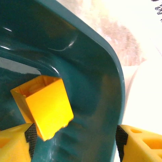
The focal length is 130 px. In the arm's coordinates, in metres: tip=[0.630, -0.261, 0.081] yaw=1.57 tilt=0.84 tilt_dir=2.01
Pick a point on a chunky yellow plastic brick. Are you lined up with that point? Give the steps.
Chunky yellow plastic brick: pixel (45, 106)
Going straight down, the gripper lands at: (59, 122)
Error right in the image: about -0.012 m
Error up in the image: about 0.016 m
Image right, in the arm's axes = (cos(yaw), sin(yaw)) = (cos(1.57), sin(1.57)) = (0.001, 1.000)
Image up, in the arm's axes = (-sin(yaw), cos(yaw)) = (-1.000, 0.001)
Move = error right * image right + error up * image up = -0.012 * (0.001, 1.000) + 0.016 * (-1.000, 0.001) = (-0.016, -0.012) m
Target = tip + move = (0.630, -0.261) + (-0.016, -0.012) = (0.614, -0.273) m
Distance to move = sqrt((-0.016)^2 + (-0.012)^2) = 0.02000 m
Lined up (within 0.02 m)? 0.02000 >= 0.02, so no
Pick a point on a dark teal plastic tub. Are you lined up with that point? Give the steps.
Dark teal plastic tub: pixel (101, 67)
Going straight down, the gripper lands at: (59, 122)
Error right in the image: about 0.024 m
Error up in the image: about 0.044 m
Image right, in the arm's axes = (cos(yaw), sin(yaw)) = (cos(1.57), sin(1.57)) = (0.001, 1.000)
Image up, in the arm's axes = (-sin(yaw), cos(yaw)) = (-1.000, 0.001)
Move = error right * image right + error up * image up = 0.024 * (0.001, 1.000) + 0.044 * (-1.000, 0.001) = (-0.044, 0.024) m
Target = tip + move = (0.630, -0.261) + (-0.044, 0.024) = (0.586, -0.237) m
Distance to move = sqrt((-0.044)^2 + 0.024^2) = 0.050 m
Lined up (within 0.02 m)? 0.050 >= 0.02, so no
